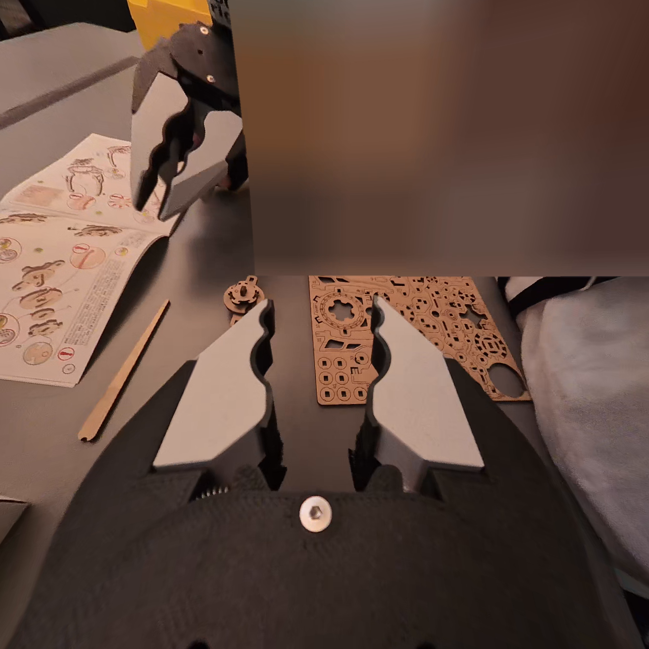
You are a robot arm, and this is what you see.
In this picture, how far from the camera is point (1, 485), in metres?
It's roughly 0.137 m from the lens.
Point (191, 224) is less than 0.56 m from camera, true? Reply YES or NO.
YES
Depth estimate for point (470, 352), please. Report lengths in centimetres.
Its depth is about 23.9 cm.
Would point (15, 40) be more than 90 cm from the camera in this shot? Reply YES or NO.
NO
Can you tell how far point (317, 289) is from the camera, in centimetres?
Point (317, 289) sits about 24.9 cm away.
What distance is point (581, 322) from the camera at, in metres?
Close to 0.202 m.
